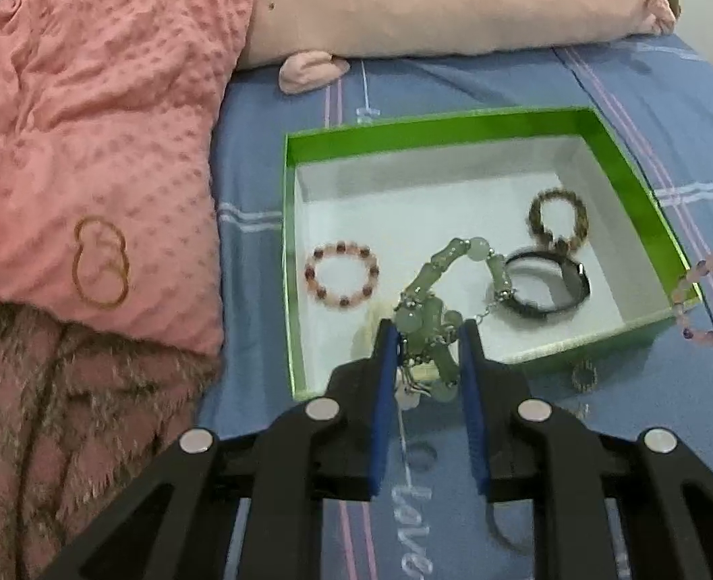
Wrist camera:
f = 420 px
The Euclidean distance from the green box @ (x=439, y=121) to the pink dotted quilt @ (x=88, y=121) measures 29.9 centimetres.
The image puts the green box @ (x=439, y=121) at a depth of 31.6 centimetres.
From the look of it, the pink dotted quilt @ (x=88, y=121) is 27.2 centimetres from the camera.
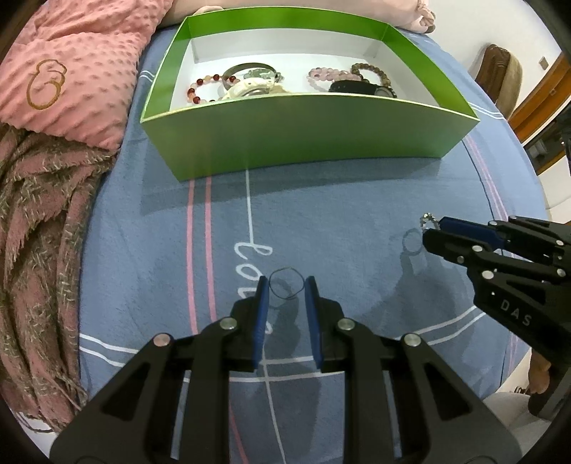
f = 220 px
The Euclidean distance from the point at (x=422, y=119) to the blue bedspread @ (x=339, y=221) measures 10.9 centimetres.
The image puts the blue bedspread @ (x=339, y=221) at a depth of 16.4 centimetres.
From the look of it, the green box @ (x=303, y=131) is 13.8 centimetres from the camera.
